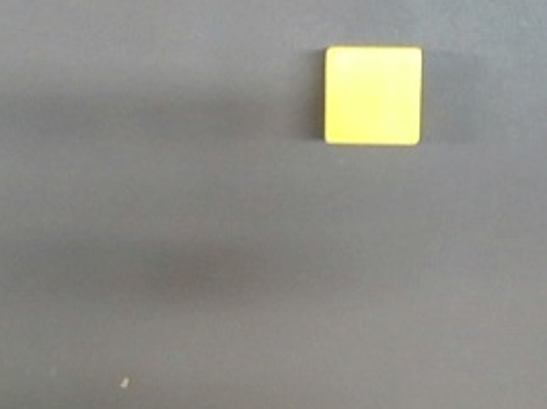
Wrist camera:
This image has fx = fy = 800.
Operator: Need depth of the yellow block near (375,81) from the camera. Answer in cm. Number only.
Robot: 41.2
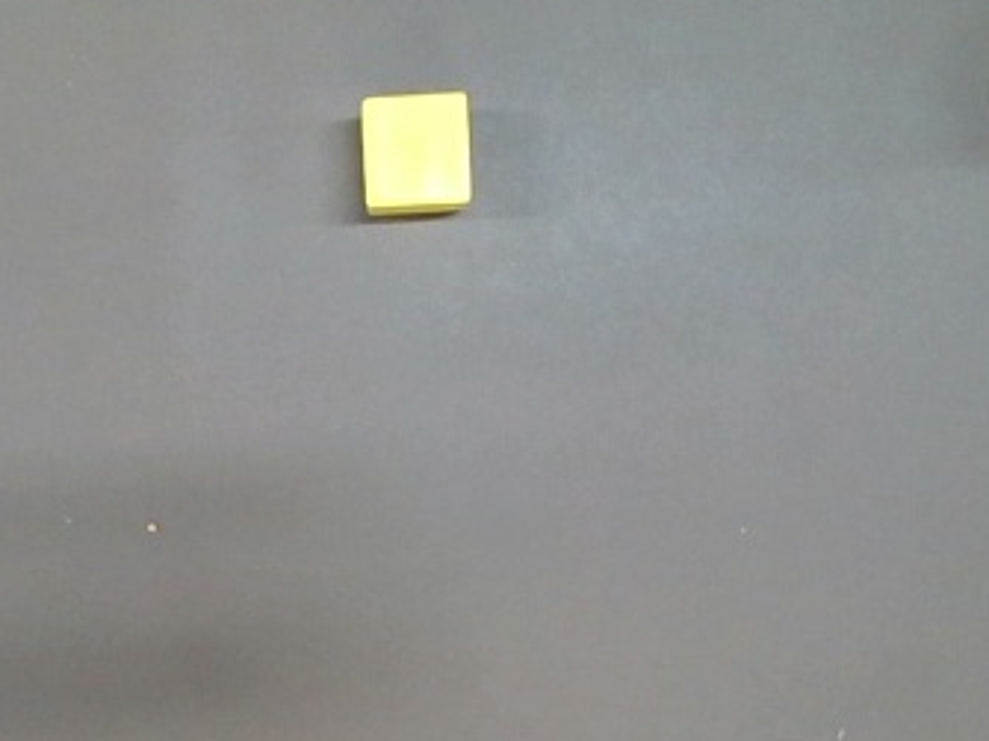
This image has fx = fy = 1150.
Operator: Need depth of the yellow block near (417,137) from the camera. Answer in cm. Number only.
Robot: 52.7
